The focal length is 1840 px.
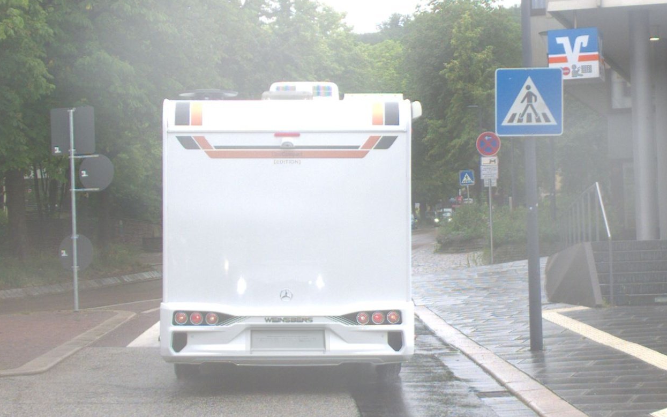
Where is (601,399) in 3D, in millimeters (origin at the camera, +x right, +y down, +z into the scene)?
(2220, 1567, 15139)

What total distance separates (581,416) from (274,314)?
123 inches

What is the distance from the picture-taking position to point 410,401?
1583 cm

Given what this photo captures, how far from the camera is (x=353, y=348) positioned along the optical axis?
624 inches

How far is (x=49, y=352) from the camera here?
69.7 ft

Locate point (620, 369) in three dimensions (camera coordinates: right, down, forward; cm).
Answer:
(271, 150, 1722)

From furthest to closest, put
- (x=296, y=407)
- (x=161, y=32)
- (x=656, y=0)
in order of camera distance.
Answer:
1. (x=161, y=32)
2. (x=656, y=0)
3. (x=296, y=407)

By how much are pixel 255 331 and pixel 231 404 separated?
2.23 ft

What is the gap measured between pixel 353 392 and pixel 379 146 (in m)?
2.27

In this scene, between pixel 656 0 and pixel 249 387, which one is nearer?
pixel 249 387

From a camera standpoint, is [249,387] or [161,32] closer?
[249,387]

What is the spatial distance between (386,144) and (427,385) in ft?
7.23

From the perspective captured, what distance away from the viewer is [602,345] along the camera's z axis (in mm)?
20097

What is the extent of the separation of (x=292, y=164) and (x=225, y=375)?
74.6 inches

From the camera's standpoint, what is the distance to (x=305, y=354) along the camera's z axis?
623 inches

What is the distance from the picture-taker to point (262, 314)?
15870mm

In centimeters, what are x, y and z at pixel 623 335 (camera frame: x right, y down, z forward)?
(344, 149, 2166)

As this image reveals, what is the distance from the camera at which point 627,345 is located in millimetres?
20095

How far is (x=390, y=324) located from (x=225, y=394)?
1598 mm

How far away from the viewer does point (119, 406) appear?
15.4 meters

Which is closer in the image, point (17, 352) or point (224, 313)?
point (224, 313)

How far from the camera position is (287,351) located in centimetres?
1581

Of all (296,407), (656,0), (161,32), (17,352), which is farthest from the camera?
(161,32)
